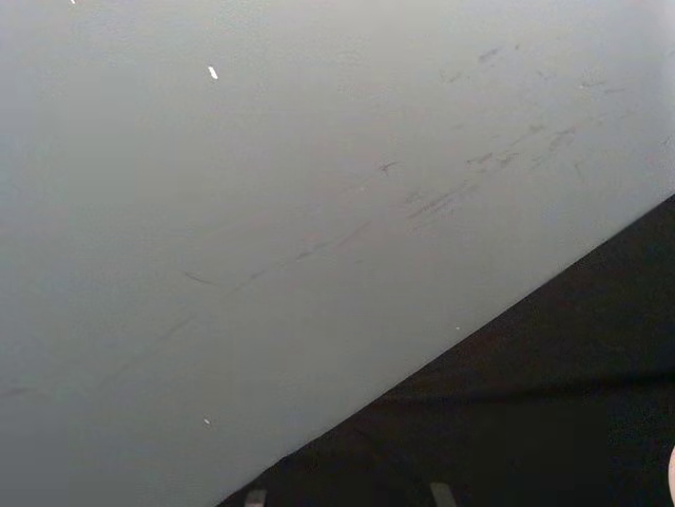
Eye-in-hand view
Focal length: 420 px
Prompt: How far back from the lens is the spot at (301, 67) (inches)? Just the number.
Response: 14.5

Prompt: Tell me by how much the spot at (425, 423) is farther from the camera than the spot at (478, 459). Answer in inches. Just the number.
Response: 2.1

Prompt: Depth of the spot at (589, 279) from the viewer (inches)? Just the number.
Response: 14.7

